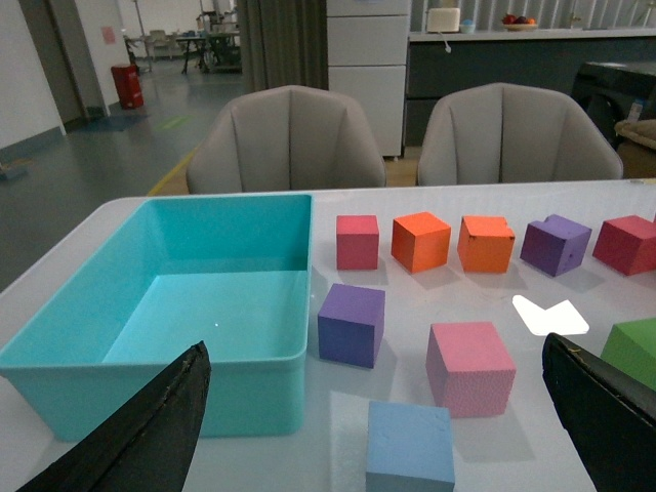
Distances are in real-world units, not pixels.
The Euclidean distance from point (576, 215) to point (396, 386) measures 53.5 cm.
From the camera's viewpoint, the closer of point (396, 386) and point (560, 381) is point (560, 381).
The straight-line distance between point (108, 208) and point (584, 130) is 108.7 cm.
